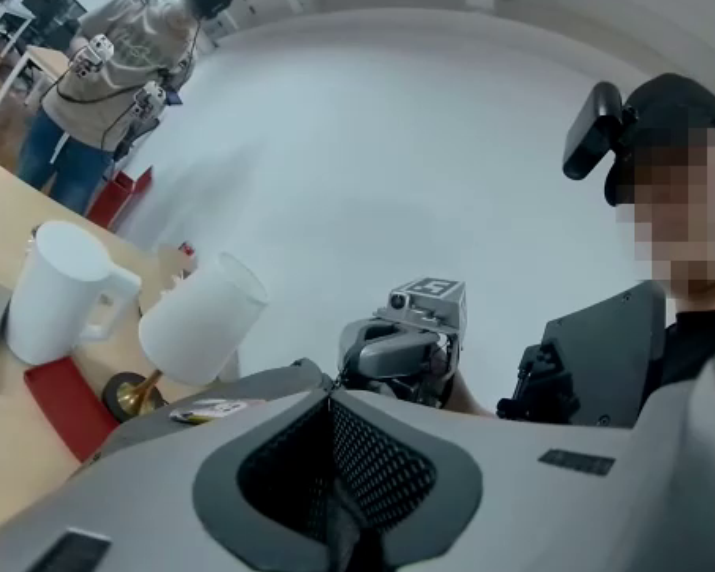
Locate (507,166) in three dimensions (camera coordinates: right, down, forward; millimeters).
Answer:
(511, -387, 682)

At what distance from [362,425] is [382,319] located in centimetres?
18.3

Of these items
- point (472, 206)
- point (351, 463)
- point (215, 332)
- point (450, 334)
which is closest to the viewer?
point (351, 463)

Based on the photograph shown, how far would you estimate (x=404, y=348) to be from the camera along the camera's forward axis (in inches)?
7.36

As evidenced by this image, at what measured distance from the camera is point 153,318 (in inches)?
11.51

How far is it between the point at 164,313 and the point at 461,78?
4.459ft

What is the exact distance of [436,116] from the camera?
800 millimetres

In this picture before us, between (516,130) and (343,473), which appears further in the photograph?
(516,130)

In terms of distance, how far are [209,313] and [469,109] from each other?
110.1 cm

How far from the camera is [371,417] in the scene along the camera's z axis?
0.253 ft

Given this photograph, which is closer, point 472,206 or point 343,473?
point 343,473

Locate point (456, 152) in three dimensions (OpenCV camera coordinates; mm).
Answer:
(358, -460, 739)

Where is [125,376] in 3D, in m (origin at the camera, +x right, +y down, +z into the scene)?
(-0.495, 0.212, 0.367)

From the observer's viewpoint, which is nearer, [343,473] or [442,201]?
[343,473]

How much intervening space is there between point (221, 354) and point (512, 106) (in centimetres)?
123.6

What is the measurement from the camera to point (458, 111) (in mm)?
781

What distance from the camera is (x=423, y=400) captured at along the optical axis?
23.0 centimetres

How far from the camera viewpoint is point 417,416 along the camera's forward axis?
0.253 feet

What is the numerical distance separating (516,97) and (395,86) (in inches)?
21.41

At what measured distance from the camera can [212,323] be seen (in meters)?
0.310

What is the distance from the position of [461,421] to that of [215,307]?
0.341 m

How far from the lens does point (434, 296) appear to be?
25.0 cm

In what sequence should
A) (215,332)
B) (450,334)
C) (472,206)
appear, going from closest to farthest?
(450,334) < (215,332) < (472,206)
